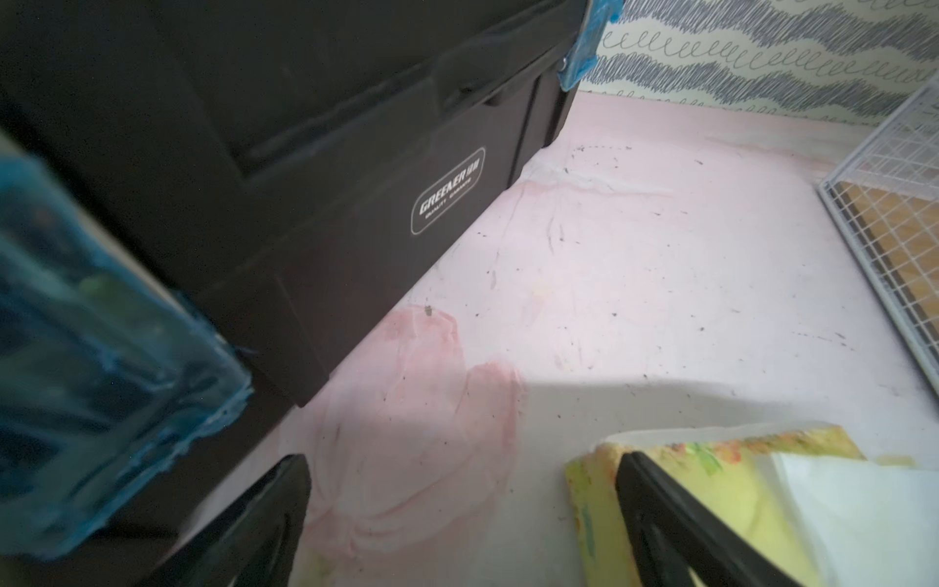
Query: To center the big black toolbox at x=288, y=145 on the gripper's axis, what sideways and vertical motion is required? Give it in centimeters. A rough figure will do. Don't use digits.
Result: Left four centimetres; up eight centimetres
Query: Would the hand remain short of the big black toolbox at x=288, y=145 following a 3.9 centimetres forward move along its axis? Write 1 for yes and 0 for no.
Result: 0
